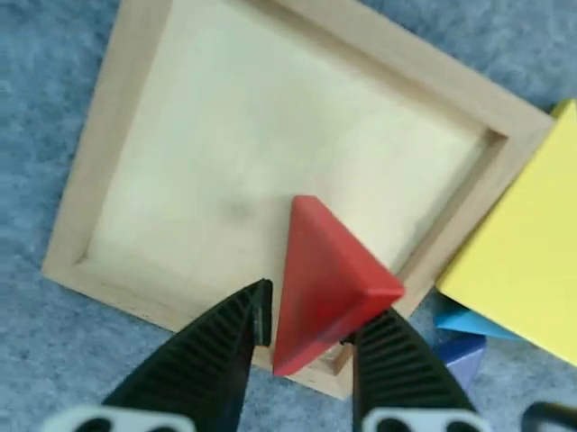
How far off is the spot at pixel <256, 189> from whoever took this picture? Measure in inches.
Approx. 5.4 inches.

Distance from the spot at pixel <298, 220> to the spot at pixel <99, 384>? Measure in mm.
Approx. 121 millimetres.

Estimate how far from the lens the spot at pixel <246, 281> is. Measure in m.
Approx. 0.152 metres.

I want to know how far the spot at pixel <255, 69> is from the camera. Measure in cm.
Approx. 12.4 centimetres.

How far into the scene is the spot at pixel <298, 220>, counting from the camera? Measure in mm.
Approx. 126 millimetres.

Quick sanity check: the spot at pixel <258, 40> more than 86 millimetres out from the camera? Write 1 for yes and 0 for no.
1

